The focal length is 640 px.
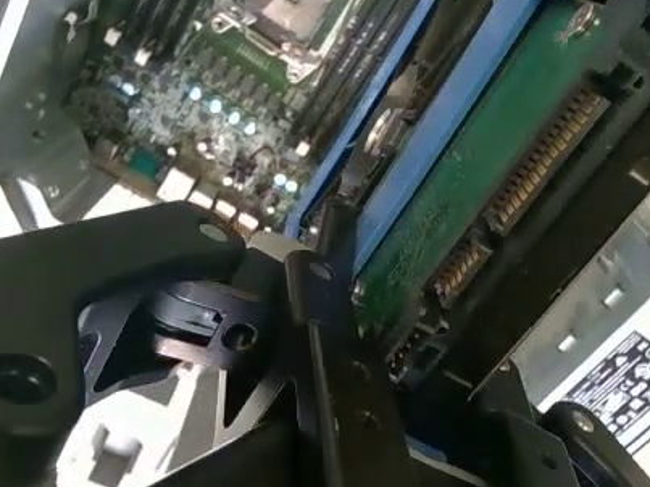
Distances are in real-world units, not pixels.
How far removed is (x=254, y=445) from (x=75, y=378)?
2.4cm

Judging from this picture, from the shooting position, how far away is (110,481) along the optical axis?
0.636 metres

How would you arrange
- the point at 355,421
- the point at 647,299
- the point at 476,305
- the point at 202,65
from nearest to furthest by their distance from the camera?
the point at 355,421, the point at 476,305, the point at 647,299, the point at 202,65

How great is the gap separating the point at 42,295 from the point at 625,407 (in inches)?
14.20

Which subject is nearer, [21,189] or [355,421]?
[355,421]

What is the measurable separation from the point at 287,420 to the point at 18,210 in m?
0.289

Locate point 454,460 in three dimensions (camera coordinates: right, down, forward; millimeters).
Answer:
(23, 39, 112)

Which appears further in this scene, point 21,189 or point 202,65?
point 202,65

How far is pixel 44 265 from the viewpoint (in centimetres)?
8.6

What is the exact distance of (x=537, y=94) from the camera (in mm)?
104

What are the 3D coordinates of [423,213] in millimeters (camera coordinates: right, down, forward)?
(19, -6, 125)

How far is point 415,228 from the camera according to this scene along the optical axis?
4.91 inches

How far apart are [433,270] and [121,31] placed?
1.242ft

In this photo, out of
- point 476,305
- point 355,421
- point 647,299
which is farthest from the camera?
point 647,299

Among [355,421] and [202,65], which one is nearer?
[355,421]

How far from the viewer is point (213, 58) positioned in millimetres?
432

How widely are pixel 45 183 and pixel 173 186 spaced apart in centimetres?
10.2

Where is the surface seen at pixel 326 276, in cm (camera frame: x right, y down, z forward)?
(0.0, 0.6, 11.7)

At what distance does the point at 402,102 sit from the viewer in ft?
0.552

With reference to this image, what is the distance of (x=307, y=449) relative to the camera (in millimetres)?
81

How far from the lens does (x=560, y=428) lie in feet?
0.373

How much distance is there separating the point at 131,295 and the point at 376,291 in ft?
0.165

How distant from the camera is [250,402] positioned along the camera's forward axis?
0.106 metres
